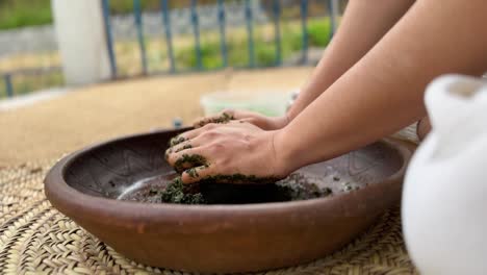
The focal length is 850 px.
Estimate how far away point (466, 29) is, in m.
0.95
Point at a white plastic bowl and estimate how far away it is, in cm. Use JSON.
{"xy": [247, 102], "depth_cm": 185.5}
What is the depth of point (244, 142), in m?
1.10
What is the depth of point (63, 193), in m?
1.04
